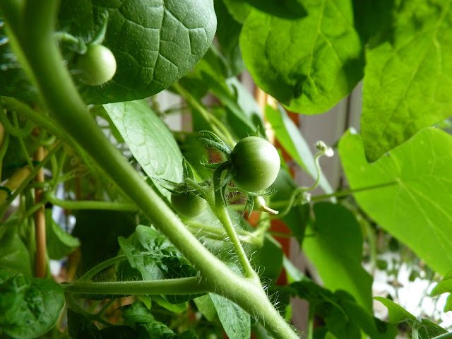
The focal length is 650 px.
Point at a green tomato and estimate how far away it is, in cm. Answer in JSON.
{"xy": [255, 164], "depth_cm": 15.7}
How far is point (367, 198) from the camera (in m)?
0.332
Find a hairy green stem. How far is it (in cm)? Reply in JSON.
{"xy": [140, 287], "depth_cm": 16.6}
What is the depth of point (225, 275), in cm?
15.6
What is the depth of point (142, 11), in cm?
16.9
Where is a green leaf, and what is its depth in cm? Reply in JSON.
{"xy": [340, 252], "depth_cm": 32.0}
